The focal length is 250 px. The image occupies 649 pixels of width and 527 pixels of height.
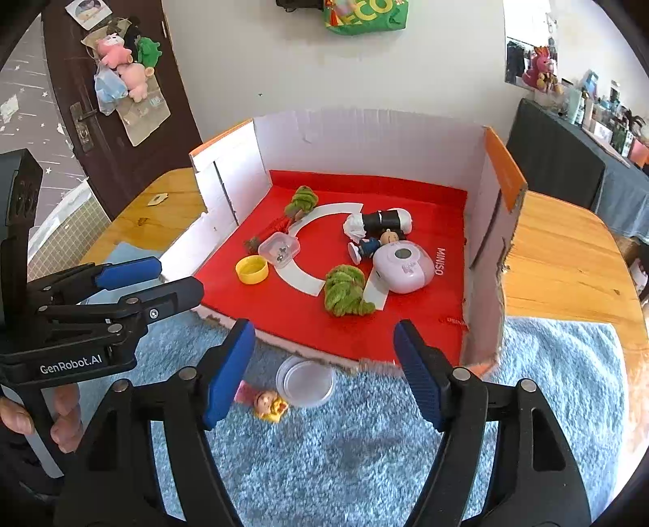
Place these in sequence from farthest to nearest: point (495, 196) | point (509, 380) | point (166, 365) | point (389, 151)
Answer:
point (389, 151) → point (166, 365) → point (495, 196) → point (509, 380)

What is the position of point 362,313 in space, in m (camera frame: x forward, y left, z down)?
(0.181, -0.029, 0.039)

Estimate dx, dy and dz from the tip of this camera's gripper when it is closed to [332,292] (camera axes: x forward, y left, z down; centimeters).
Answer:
(4.8, -0.6, -1.4)

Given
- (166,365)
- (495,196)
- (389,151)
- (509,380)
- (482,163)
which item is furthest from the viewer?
(389,151)

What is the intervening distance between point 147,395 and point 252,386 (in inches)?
4.51

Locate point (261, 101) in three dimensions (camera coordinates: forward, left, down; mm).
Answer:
(1274, 372, -967)

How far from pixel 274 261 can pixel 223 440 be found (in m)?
0.164

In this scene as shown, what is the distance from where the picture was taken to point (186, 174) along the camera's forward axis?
488 mm

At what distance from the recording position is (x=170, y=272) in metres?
0.217

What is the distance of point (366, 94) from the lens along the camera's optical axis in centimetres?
112.1

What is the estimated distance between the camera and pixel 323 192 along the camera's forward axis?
0.317 metres

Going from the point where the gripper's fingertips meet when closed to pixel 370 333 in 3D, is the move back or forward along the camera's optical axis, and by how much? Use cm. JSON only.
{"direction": "forward", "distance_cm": 4.8}

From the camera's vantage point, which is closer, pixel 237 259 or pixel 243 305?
pixel 243 305

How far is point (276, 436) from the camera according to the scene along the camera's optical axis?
0.454 feet

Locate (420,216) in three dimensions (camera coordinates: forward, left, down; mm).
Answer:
(261, -108, -49)

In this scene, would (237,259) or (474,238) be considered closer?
(474,238)

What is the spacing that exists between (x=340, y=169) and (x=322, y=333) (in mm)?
198

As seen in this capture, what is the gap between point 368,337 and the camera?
0.577ft

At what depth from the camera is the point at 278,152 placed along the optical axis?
0.998 ft

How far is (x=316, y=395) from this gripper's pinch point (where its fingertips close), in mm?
59

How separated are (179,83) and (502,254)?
71.14 inches

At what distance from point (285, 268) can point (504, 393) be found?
0.680 feet

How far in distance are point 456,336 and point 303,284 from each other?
5.29 inches

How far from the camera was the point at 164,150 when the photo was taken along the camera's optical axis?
1.187 meters

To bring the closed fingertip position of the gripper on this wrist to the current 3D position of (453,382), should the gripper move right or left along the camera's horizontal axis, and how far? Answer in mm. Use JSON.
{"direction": "right", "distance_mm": 42}

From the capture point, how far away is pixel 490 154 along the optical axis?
0.169 meters

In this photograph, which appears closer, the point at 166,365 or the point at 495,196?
the point at 495,196
